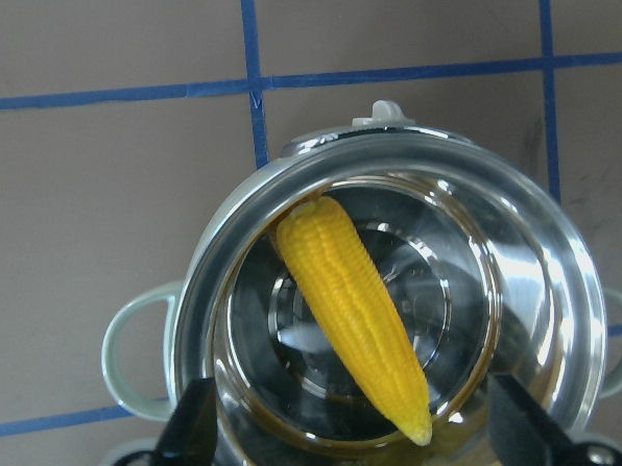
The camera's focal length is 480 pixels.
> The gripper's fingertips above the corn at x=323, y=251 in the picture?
no
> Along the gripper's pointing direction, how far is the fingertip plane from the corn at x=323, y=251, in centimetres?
12.2
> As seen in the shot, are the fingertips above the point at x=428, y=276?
no
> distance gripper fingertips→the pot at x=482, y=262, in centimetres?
19.4
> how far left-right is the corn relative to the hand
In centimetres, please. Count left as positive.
0.5
